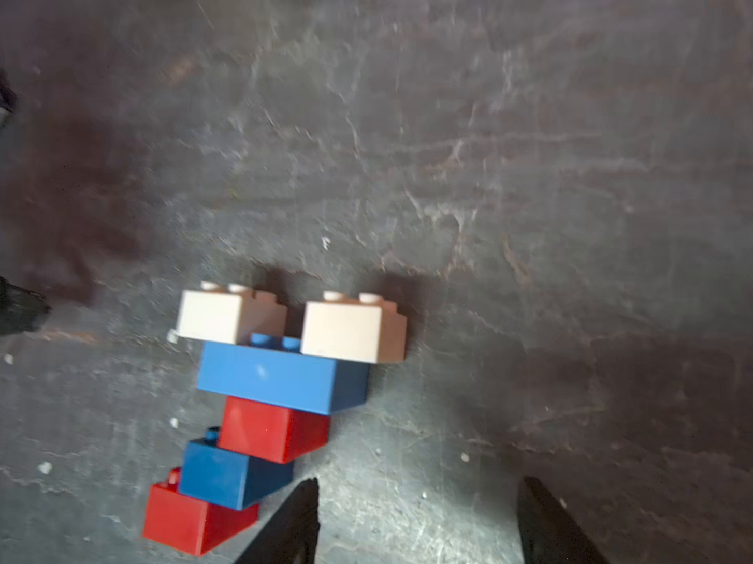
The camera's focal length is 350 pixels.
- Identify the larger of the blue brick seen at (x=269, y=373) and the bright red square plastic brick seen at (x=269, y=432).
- the blue brick
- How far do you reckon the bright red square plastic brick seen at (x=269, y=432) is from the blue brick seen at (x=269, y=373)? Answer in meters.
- about 0.02 m
